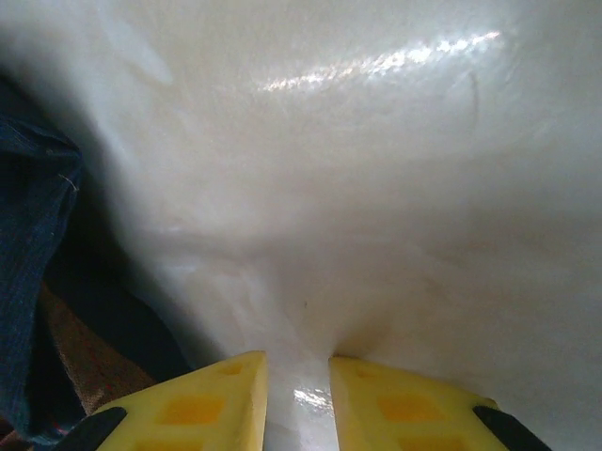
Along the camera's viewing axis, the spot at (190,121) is 74 millimeters out.
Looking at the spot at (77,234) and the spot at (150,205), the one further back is the spot at (77,234).
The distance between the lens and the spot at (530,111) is 44 millimeters.
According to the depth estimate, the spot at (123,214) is 106 millimeters from the camera.
